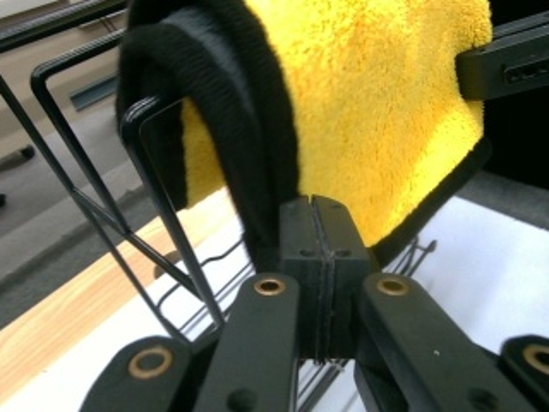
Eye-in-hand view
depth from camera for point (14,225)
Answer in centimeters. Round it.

Looks like 140 cm.

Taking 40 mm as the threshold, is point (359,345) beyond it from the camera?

Yes

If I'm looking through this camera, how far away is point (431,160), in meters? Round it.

Point (431,160) sits about 0.17 m away.

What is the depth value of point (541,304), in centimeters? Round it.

32 cm from the camera.

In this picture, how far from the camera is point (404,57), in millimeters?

Around 140 mm.

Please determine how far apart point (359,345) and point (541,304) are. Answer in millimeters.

About 324 mm apart.

